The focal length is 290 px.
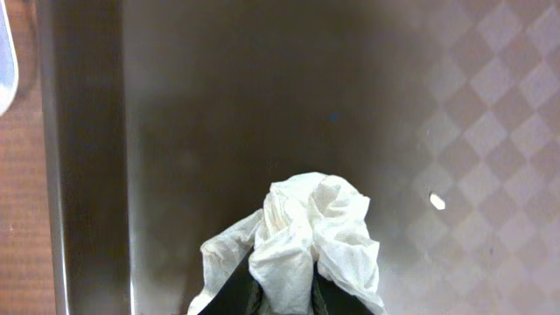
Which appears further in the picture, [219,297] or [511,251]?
[511,251]

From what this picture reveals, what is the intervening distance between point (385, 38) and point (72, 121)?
10.0cm

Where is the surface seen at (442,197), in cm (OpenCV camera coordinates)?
(5.7, 1.4, 10.0)

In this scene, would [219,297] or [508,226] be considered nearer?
[219,297]

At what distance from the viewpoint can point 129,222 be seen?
0.092 meters

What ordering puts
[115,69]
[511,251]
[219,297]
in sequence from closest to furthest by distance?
1. [219,297]
2. [115,69]
3. [511,251]

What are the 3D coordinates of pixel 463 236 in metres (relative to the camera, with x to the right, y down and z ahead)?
(0.066, 0.029, 0.103)

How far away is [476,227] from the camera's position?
4.05 inches

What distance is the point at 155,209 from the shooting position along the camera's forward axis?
0.301 feet

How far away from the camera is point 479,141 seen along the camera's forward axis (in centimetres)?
9.8

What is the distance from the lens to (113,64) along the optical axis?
8.4cm

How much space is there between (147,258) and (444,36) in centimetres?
12.2

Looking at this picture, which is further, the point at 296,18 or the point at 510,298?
the point at 510,298

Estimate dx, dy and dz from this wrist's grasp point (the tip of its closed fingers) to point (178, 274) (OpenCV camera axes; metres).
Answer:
(-0.034, 0.006, 0.000)

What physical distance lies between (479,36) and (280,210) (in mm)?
86

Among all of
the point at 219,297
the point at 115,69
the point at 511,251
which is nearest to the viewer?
the point at 219,297

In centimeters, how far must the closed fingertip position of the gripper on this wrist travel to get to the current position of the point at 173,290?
3.8

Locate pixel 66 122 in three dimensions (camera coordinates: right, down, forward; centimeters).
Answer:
(-6.5, -1.1, 8.5)

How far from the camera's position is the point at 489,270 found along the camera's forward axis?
106 mm

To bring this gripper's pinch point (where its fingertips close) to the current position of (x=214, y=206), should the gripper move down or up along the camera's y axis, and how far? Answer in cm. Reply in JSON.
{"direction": "up", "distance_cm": 1.8}

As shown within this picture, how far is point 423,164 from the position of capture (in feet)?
0.320

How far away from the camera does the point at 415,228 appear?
10.1 centimetres

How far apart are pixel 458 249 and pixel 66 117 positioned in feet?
0.456

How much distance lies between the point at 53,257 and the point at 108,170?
0.035m

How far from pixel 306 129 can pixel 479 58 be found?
0.063 meters

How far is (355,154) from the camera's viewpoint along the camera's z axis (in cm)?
9.5

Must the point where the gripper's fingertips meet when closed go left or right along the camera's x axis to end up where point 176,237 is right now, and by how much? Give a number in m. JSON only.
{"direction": "left", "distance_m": 0.034}
